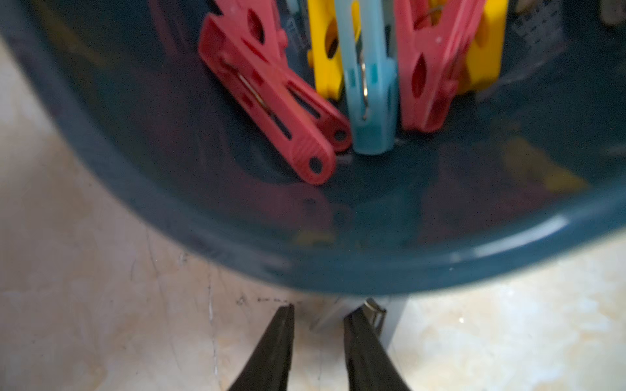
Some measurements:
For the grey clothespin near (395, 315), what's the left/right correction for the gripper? right: 3.4 cm
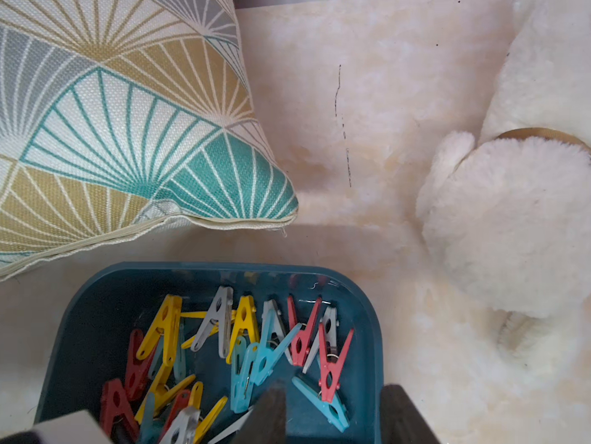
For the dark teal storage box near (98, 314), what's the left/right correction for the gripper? left: 19.8 cm
